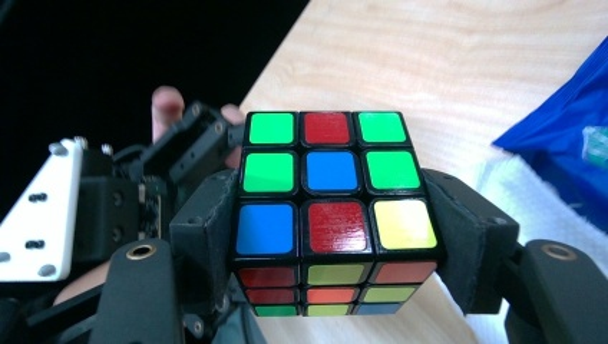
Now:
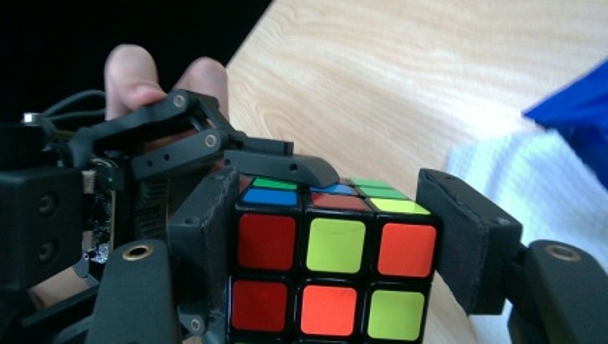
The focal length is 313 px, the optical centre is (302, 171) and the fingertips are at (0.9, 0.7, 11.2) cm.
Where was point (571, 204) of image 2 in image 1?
[538, 215]
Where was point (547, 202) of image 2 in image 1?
[520, 216]
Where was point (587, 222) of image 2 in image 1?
[553, 230]
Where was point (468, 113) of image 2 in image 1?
[449, 145]
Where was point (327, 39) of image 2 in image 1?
[323, 88]
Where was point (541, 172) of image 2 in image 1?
[512, 191]
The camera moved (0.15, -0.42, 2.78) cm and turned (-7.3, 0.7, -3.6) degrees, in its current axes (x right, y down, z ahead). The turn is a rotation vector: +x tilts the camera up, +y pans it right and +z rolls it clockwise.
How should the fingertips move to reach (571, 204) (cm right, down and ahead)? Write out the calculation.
In image 1: (538, 215)
Lens distortion: small
Corrected for the turn = (538, 215) rotated by (7.3, -0.7, 3.6) degrees = (527, 189)
Shift in x = 527 - 571 = -44 px
Pixels from centre = 527 - 302 = 225 px
Depth = (focal length * move right - pixels from centre * move ahead) / shift = (313 * 0.15 - 225 * 2.78) / (-44) = (46.95 - 625.5) / (-44) = -578.55 / (-44) = 13.1 cm
Right of the camera ~ 11.4 cm
Down from the camera ~ 1.4 cm
Offset = (right, down, depth) - fingertips = (11.4, 1.4, 13.1) - (0.9, 0.7, 11.2) = (10.5, 0.7, 1.9) cm
Between the fingers? no
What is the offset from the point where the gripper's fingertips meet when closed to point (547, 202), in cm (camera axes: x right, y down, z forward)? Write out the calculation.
In image 1: (520, 216)
Lens distortion: small
Corrected for the turn = (520, 216) rotated by (7.3, -0.7, 3.6) degrees = (510, 189)
Shift in x = 510 - 547 = -37 px
Pixels from centre = 510 - 302 = 208 px
Depth = (focal length * move right - pixels from centre * move ahead) / shift = (313 * 0.15 - 208 * 2.78) / (-37) = (46.95 - 578.24) / (-37) = -531.29 / (-37) = 14.4 cm
Right of the camera = (x - centre x) * depth / focal length = (547 - 302) * 14.4 / 313 = 11.3 cm
Down from the camera = (y - centre y) * depth / focal length = (202 - 171) * 14.4 / 313 = 1.4 cm
Offset = (right, down, depth) - fingertips = (11.3, 1.4, 14.4) - (0.9, 0.7, 11.2) = (10.4, 0.7, 3.2) cm
Between the fingers? no
